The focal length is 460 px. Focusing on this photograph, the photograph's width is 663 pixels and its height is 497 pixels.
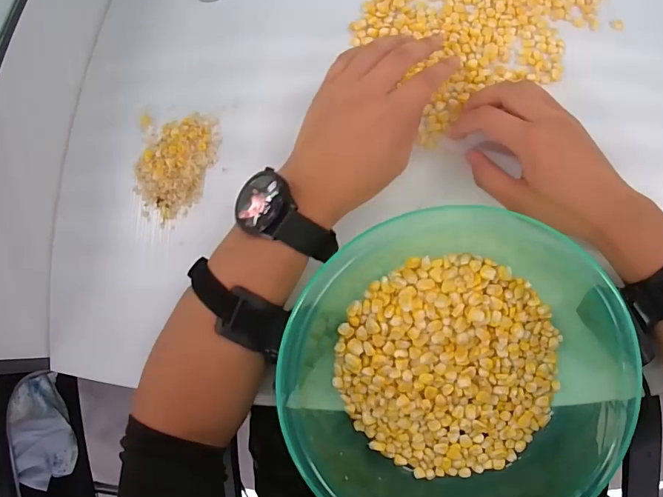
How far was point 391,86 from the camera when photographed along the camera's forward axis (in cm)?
30.0

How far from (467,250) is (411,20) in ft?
0.722

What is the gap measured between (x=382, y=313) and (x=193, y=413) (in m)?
0.154

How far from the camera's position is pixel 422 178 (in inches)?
14.07

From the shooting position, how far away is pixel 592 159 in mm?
276

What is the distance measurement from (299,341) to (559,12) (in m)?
0.371

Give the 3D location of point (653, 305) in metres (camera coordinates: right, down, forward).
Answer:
(0.230, 0.044, 0.267)

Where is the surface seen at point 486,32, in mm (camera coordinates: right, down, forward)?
(132, -195, 357)

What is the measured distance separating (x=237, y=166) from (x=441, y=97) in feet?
0.611

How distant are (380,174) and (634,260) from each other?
0.630 ft

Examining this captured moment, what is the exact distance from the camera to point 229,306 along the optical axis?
304 millimetres

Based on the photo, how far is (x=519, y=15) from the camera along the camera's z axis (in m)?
0.356

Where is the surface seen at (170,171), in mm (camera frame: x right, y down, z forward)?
(-150, -67, 395)

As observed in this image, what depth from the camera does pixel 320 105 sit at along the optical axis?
0.317m

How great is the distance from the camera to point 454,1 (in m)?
0.370

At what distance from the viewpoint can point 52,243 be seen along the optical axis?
424mm

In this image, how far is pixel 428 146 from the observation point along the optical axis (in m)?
0.358
